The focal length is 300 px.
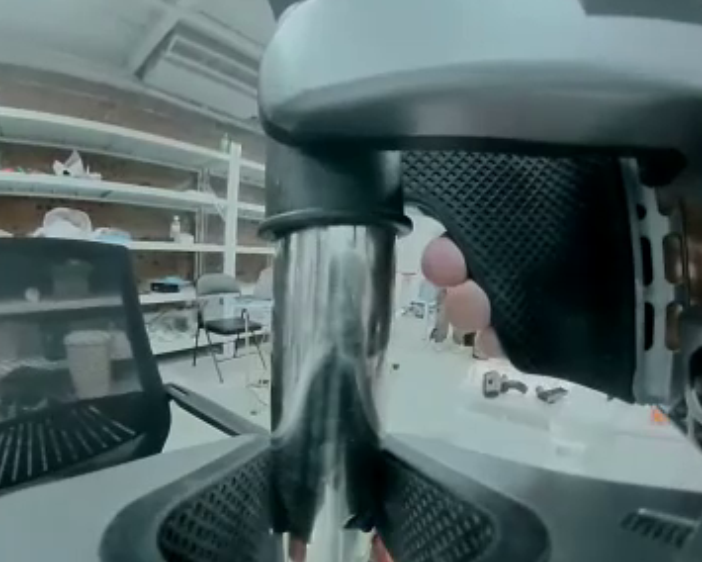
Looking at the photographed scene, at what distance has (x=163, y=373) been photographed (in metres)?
2.128

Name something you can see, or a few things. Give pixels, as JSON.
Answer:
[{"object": "shiny metal wand", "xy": [329, 365]}]

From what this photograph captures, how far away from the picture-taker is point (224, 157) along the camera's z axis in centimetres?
260.1

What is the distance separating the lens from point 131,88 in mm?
2241

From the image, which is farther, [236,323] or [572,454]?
[236,323]

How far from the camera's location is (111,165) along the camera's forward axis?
7.350 feet

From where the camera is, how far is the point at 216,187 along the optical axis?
320.9 centimetres

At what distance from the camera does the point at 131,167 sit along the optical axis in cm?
240.7

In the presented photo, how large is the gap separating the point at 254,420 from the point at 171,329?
58.94 inches

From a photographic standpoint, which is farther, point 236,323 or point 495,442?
point 236,323

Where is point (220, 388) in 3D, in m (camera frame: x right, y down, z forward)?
(-0.959, 0.804, 2.018)

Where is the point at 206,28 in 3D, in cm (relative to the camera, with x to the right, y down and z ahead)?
(-111.6, -207.8, 186.7)

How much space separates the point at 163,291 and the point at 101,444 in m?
2.234

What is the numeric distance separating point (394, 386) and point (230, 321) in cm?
150.8

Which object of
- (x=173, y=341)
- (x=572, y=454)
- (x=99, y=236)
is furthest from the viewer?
(x=173, y=341)

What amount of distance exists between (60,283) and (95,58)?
11.090 ft

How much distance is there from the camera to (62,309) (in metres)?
0.446

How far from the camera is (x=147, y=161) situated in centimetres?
251.9
